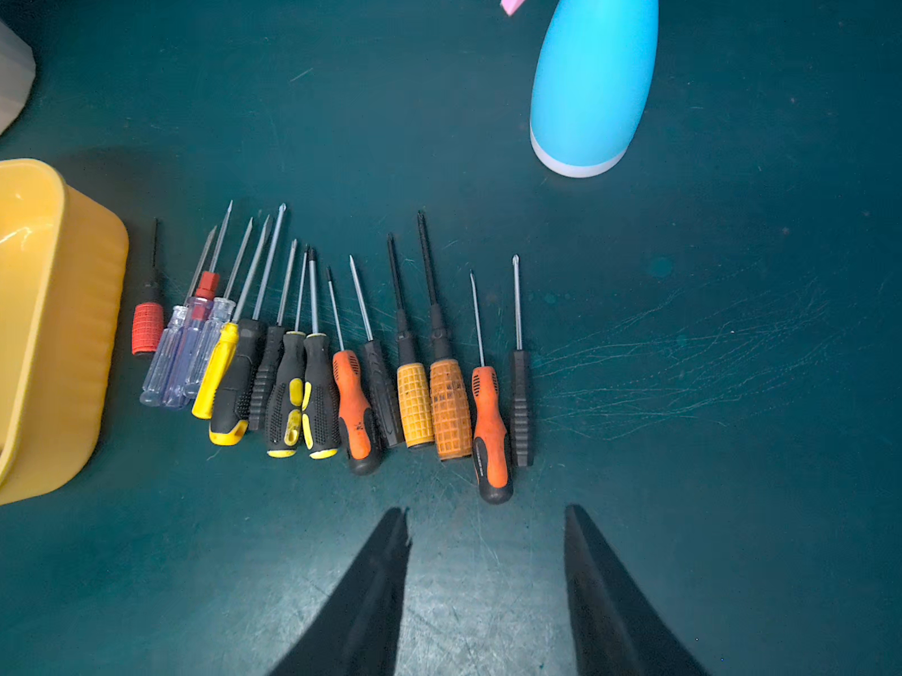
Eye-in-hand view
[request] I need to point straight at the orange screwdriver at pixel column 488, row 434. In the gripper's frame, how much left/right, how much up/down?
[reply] right 0.8 cm; down 8.9 cm
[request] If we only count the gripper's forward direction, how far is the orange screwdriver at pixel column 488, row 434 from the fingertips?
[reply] 14.0 cm
